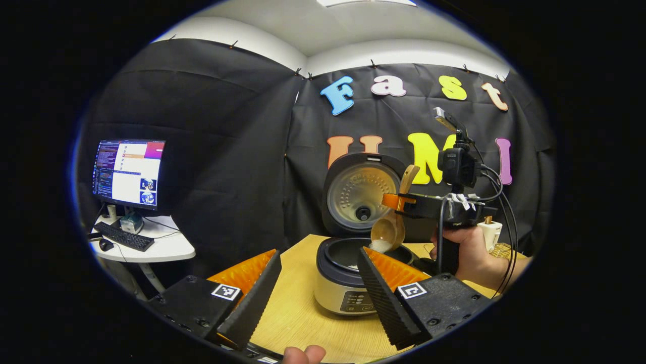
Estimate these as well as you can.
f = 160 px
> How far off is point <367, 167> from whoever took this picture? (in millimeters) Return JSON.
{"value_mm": 339}
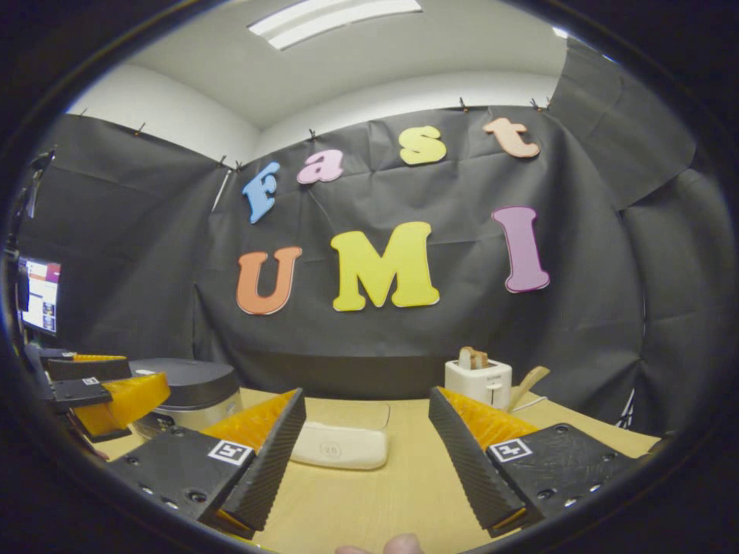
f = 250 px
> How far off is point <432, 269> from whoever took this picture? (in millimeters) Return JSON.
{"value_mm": 808}
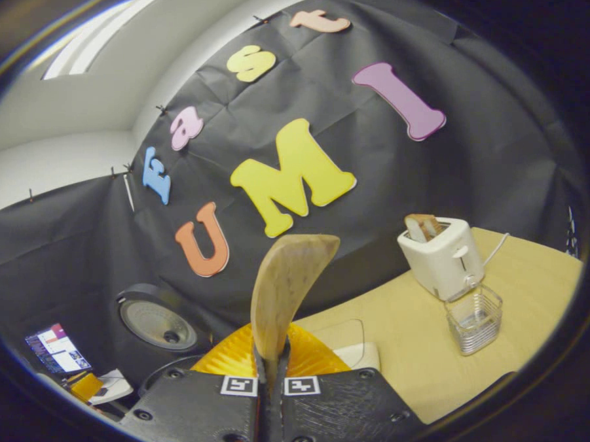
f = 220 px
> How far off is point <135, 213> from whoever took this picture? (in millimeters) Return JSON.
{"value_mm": 1100}
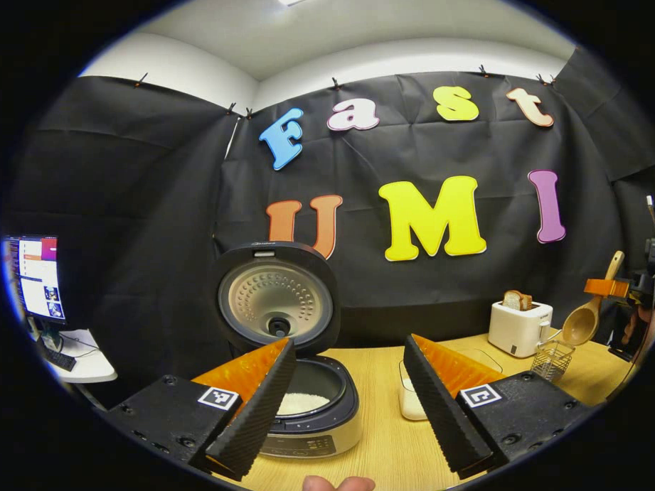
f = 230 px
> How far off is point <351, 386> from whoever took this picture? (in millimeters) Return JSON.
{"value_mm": 261}
